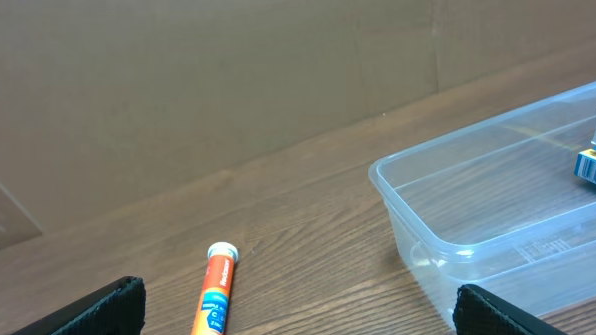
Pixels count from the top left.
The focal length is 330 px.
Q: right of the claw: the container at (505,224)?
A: Yep.
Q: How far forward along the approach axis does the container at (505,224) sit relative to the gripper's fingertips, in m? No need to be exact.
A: 0.19 meters.
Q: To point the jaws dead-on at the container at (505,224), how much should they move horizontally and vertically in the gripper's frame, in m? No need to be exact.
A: Right 0.20 meters, then down 0.10 meters.
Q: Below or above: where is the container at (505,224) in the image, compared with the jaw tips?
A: Above.
